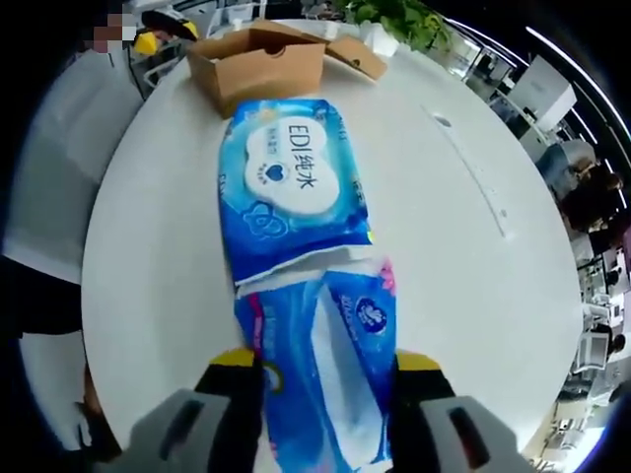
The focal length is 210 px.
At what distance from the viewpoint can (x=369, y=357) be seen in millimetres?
76

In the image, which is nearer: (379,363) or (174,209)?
(379,363)

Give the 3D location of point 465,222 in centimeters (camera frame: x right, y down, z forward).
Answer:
(17.4, -3.8, 21.0)

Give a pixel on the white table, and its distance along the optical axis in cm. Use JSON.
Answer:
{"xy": [473, 247], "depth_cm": 19.9}

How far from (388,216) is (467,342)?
15.5 centimetres

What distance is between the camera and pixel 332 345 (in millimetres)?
78

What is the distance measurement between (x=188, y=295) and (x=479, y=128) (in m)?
0.656

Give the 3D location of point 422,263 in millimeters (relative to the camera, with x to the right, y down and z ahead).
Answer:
(93, 10, 180)

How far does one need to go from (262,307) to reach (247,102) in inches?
7.87

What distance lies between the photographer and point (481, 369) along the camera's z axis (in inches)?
5.94

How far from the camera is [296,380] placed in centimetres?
7.1

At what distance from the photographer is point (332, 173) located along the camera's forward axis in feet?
0.507

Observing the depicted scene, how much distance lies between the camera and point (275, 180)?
0.144 m

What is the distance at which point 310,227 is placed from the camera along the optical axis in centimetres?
13.9

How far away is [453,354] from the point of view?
0.153 m

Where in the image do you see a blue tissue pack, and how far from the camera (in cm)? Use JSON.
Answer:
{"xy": [330, 355], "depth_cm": 7.6}

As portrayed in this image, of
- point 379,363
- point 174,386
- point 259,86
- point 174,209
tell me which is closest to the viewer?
point 379,363

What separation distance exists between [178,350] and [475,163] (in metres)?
0.472

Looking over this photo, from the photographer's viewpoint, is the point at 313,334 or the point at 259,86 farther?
the point at 259,86

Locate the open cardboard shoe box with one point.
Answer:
(261,64)
